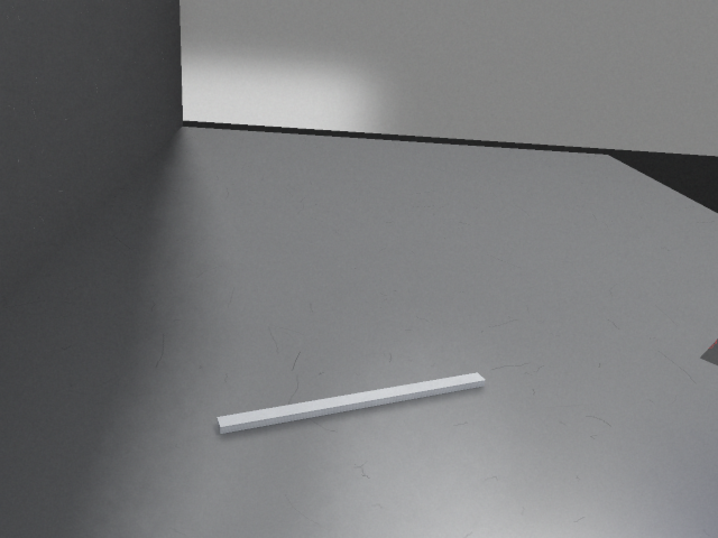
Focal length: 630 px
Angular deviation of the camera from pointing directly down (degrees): 67
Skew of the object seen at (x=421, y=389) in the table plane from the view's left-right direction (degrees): 23
